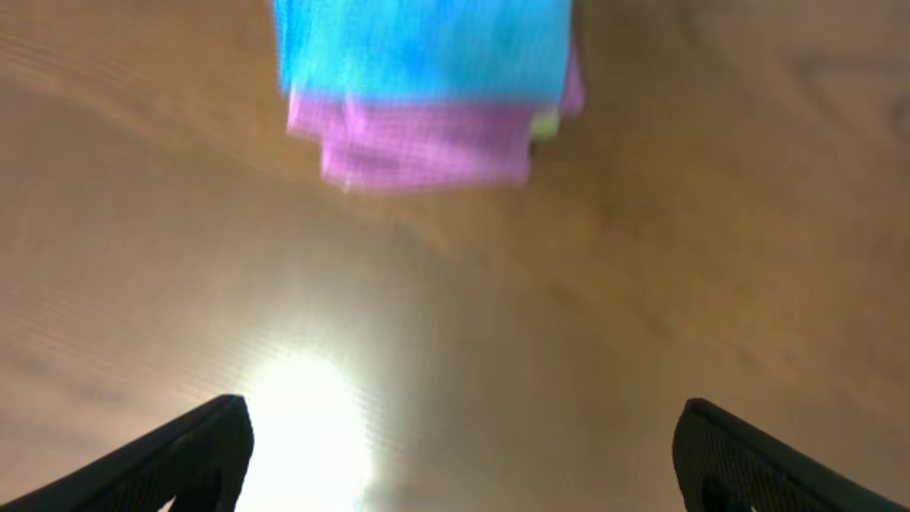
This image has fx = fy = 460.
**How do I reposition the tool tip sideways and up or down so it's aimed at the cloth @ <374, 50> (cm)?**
4.7 cm left, 6.2 cm up

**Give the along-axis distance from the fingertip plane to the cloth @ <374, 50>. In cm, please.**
~21.5 cm

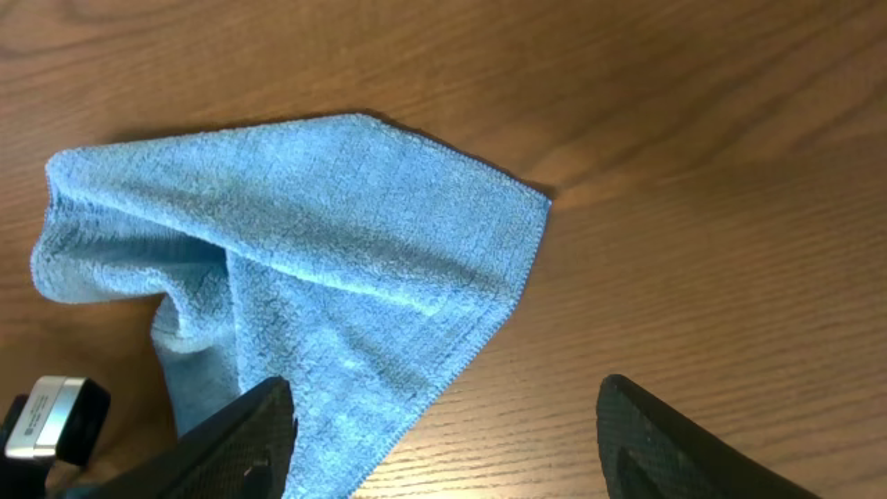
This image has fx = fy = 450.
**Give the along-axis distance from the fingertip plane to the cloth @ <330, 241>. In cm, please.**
~17.0 cm

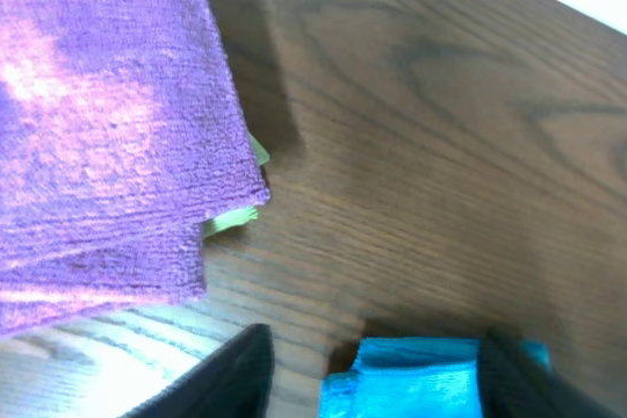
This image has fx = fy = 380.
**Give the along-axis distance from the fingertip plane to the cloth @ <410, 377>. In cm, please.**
~8.9 cm

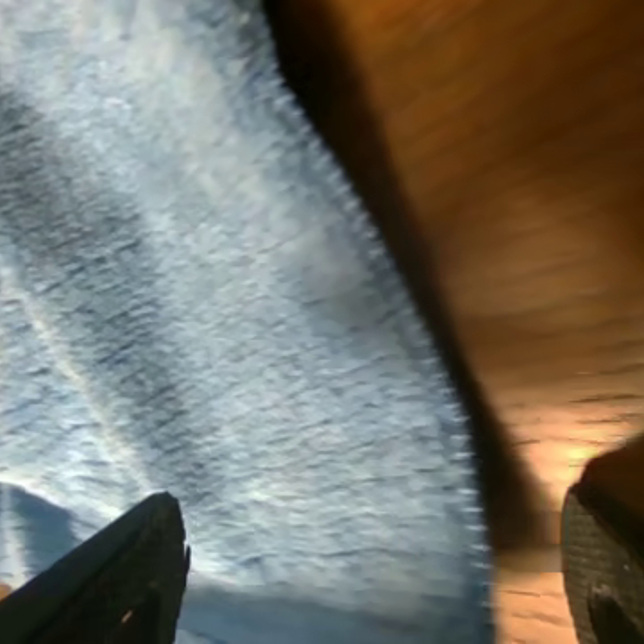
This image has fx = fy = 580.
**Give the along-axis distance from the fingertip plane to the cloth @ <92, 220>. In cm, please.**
~6.4 cm

